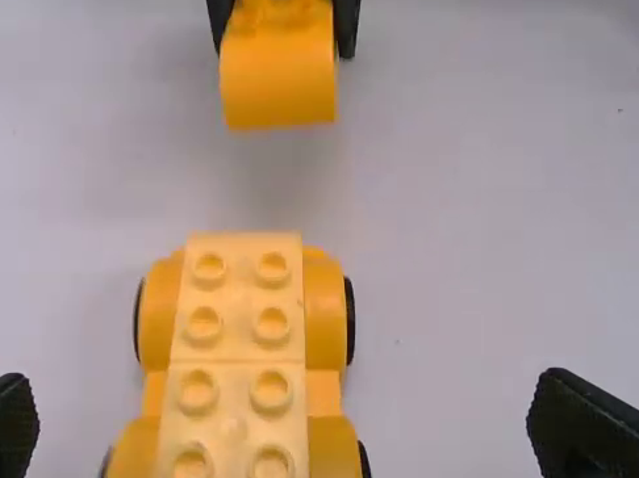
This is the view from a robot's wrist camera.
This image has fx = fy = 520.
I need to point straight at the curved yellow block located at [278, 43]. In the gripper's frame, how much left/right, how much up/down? Go 0.2 centimetres left and 5.2 centimetres up.
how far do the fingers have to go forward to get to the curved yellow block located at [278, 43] Around 8.0 centimetres forward.
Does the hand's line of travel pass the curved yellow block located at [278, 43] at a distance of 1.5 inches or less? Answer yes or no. no
